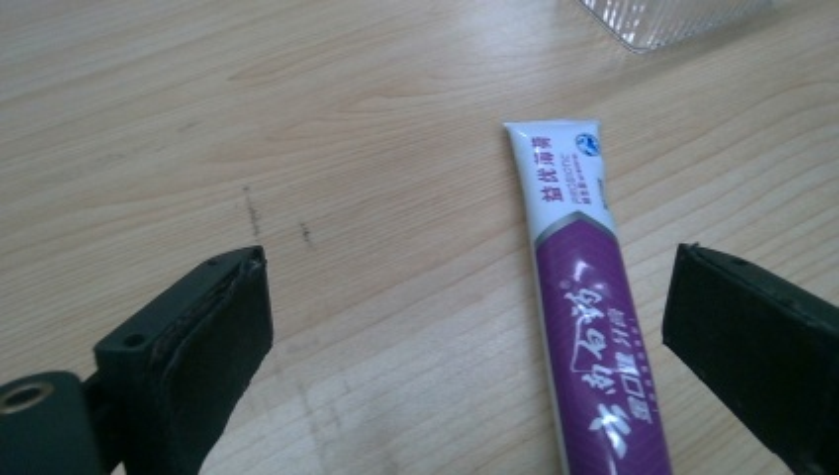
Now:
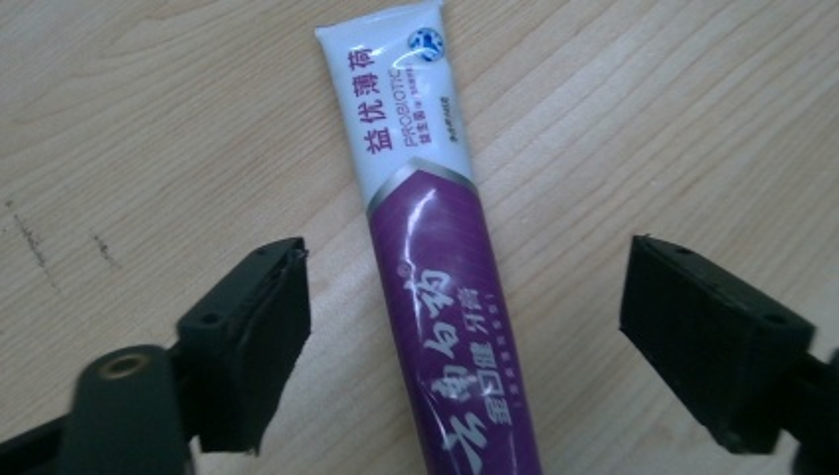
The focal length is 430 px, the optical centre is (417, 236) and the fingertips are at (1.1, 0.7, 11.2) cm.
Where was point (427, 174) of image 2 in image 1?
[587, 223]
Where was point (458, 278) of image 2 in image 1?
[607, 300]
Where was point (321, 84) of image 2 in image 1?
[499, 157]
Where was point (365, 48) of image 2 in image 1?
[544, 137]
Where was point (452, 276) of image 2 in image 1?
[603, 297]
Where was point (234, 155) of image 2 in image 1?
[423, 190]
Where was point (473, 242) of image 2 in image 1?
[619, 277]
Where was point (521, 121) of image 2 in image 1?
[651, 212]
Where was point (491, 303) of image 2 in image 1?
[633, 325]
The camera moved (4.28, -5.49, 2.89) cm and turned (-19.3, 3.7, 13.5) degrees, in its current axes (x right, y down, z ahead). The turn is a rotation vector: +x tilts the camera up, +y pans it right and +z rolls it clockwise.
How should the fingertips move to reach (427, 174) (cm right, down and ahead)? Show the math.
Match in image 1: (587, 223)
Lens distortion: small
With the camera's turn undone = (587, 223) rotated by (19.3, -3.7, -13.5) degrees = (543, 34)
Shift in y = 34 - 174 = -140 px
Pixels from centre = 34 - 236 = -202 px
Depth = (focal length · move down - pixels from centre · move ahead) / shift = (430 · (-5.49) - (-202) · 2.89) / (-140) = (-2360.7 - (-583.78)) / (-140) = -1776.92 / (-140) = 12.7 cm
Right of the camera = (x - centre x) · depth / focal length = (427 - 417) · 12.7 / 430 = 0.3 cm
Down from the camera = (y - centre y) · depth / focal length = (174 - 236) · 12.7 / 430 = -1.8 cm
Offset = (right, down, depth) - fingertips = (0.3, -1.8, 12.7) - (1.1, 0.7, 11.2) = (-0.8, -2.5, 1.5) cm
Between the fingers? no
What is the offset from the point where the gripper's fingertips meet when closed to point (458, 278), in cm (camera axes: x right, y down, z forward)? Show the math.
Match in image 1: (607, 300)
Lens distortion: small
With the camera's turn undone = (607, 300) rotated by (19.3, -3.7, -13.5) degrees = (571, 112)
Shift in y = 112 - 278 = -166 px
Pixels from centre = 112 - 236 = -124 px
Depth = (focal length · move down - pixels from centre · move ahead) / shift = (430 · (-5.49) - (-124) · 2.89) / (-166) = (-2360.7 - (-358.36)) / (-166) = -2002.34 / (-166) = 12.1 cm
Right of the camera = (x - centre x) · depth / focal length = (458 - 417) · 12.1 / 430 = 1.2 cm
Down from the camera = (y - centre y) · depth / focal length = (278 - 236) · 12.1 / 430 = 1.2 cm
Offset = (right, down, depth) - fingertips = (1.2, 1.2, 12.1) - (1.1, 0.7, 11.2) = (0.1, 0.5, 0.9) cm
Between the fingers? maybe
